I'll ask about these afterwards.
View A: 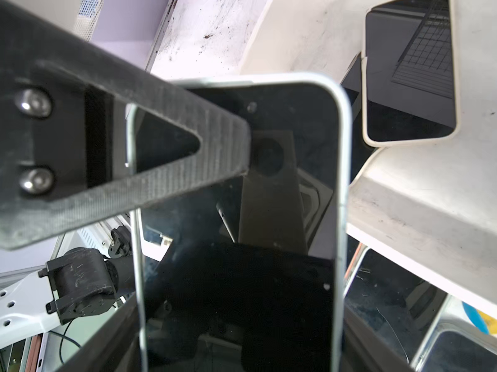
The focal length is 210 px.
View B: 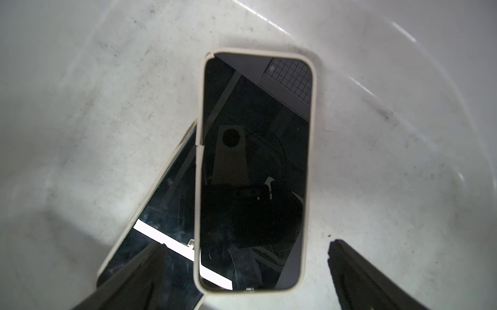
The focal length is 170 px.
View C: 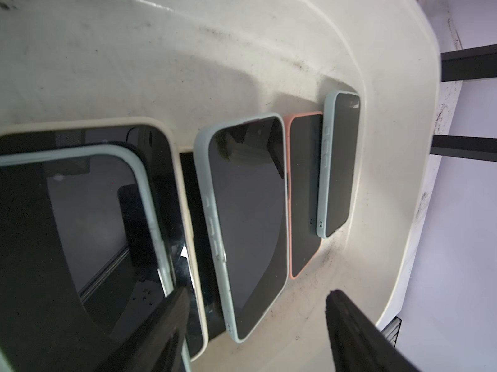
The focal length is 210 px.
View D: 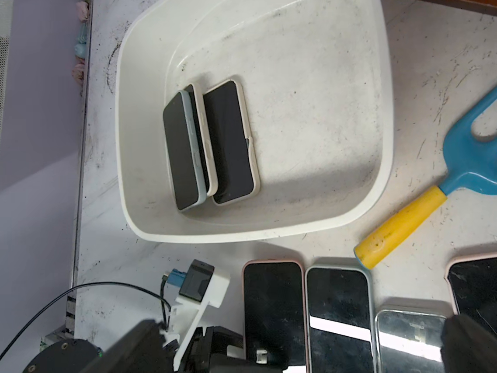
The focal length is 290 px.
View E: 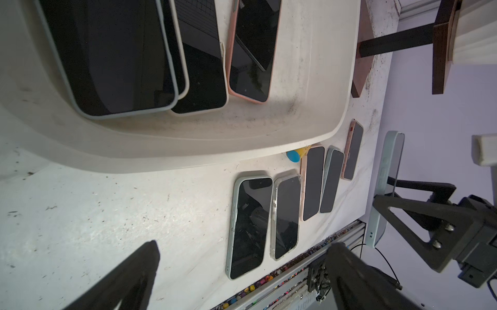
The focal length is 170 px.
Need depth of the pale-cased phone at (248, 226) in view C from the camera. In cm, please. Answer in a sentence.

I'd say 15 centimetres.

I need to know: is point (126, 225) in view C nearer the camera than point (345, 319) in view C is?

Nope.

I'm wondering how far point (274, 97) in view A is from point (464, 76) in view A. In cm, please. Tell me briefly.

27 centimetres

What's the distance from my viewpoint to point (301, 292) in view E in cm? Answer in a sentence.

Point (301, 292) in view E sits about 43 centimetres away.

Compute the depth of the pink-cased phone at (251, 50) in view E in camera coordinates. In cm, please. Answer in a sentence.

It's roughly 23 centimetres from the lens.

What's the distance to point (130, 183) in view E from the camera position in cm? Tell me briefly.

Close to 17 centimetres.

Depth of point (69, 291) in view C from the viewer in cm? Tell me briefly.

Close to 11 centimetres.

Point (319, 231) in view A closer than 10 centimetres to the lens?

Yep.

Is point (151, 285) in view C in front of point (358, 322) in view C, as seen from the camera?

Nope.

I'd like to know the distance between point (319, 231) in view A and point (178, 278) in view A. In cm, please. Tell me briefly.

Straight line: 5 centimetres.

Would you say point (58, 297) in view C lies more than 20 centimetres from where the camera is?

Nope.

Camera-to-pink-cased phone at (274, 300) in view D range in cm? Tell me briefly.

36 centimetres, roughly.

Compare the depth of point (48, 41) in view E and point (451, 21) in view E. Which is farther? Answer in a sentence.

The more distant is point (451, 21) in view E.

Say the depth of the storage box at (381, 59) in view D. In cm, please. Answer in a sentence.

Its depth is about 22 centimetres.

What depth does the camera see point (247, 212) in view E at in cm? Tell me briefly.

27 centimetres from the camera.

